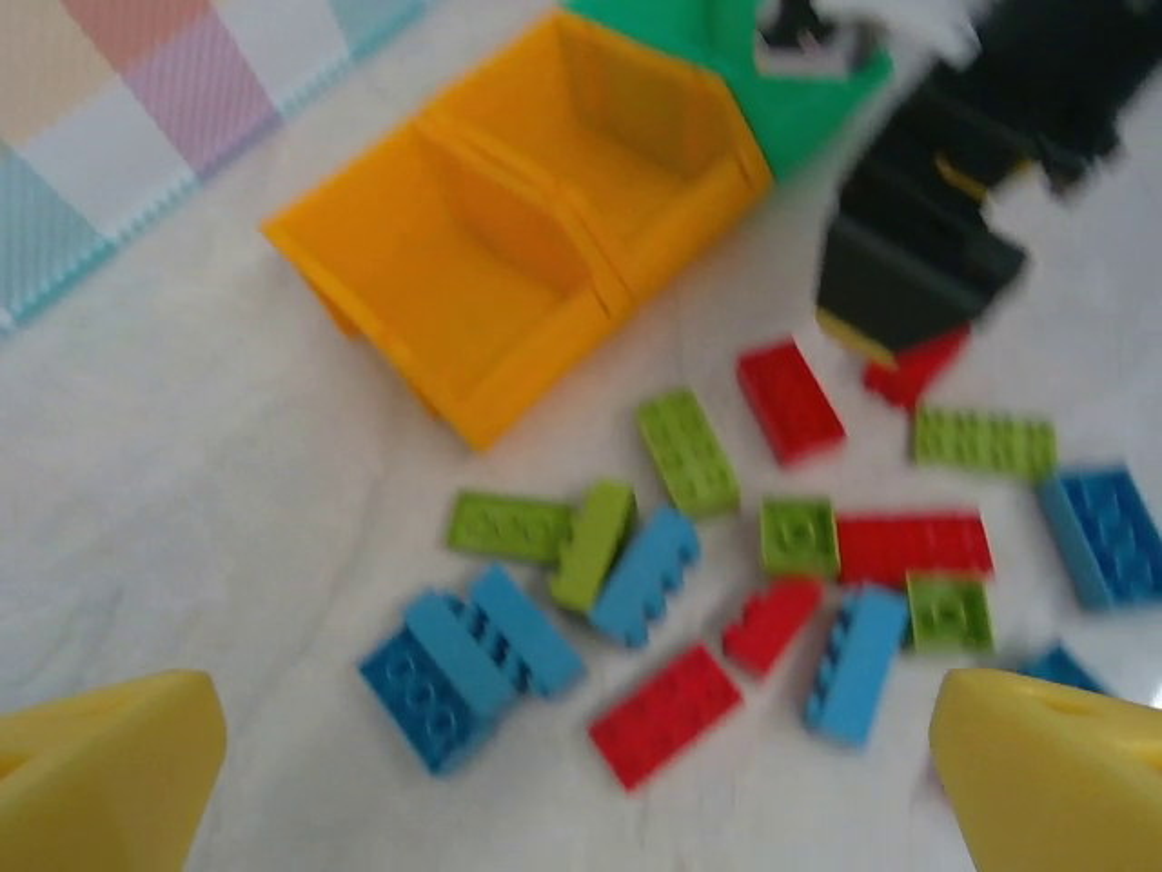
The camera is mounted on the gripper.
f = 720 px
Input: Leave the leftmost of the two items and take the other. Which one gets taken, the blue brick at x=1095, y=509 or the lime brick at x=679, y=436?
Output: The blue brick
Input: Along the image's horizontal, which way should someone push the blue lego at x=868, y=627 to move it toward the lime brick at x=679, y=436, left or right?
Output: Left
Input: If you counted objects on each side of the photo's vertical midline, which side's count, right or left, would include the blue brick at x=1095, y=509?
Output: Right
